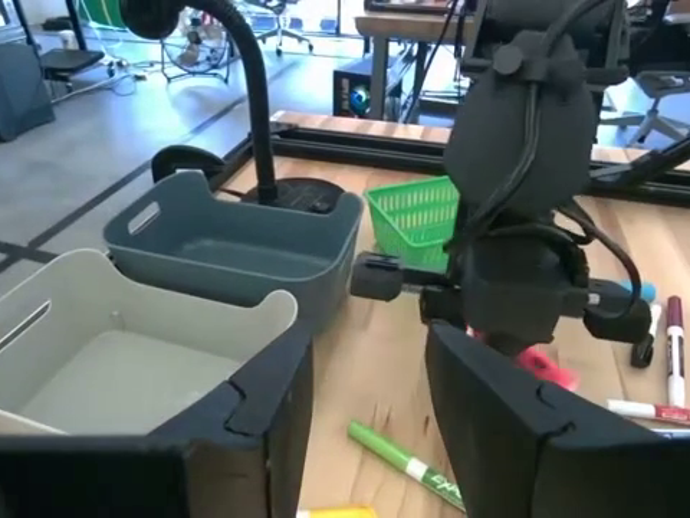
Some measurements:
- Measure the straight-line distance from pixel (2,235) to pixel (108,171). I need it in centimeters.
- approx. 68.0 centimeters
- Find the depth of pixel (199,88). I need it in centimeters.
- approx. 374.6 centimeters
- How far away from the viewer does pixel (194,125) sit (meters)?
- approx. 3.073 meters
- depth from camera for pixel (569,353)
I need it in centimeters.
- approx. 38.5 centimeters
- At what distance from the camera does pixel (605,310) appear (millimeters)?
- approx. 274 millimeters
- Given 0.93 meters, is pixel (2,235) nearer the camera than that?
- no
